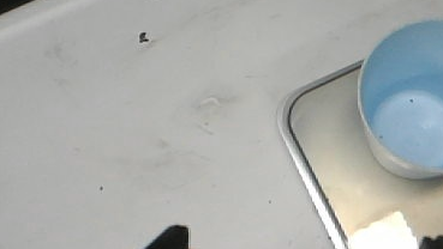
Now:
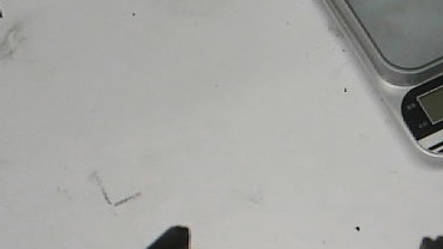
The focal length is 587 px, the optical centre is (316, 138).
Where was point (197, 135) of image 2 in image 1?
out of view
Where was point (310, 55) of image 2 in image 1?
[292, 244]
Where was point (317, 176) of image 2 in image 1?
out of view
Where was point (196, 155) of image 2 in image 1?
out of view
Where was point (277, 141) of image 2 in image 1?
out of view
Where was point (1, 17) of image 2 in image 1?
out of view
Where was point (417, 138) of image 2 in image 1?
out of view
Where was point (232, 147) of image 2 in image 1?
out of view
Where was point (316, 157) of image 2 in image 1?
out of view
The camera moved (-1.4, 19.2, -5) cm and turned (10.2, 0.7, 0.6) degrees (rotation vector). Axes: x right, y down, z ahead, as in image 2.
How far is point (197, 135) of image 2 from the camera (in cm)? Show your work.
In image 1: out of view, so can't triangulate
Depth ~ 38.3 cm
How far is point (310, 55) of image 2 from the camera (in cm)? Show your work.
In image 1: (292, 244)
Lens distortion: small
Without the rotation = (292, 244) rotated by (-10.2, -0.7, -0.6) degrees = (285, 357)
Shift in y = 357 - 55 = 302 px
Pixels from centre = 357 - 138 = 219 px
Depth = (focal length * move down - pixels from centre * move ahead) / shift = (587 * 19.2 - 219 * (-5)) / 302 = (11270.4 - (-1095)) / 302 = 12365.4 / 302 = 40.9 cm
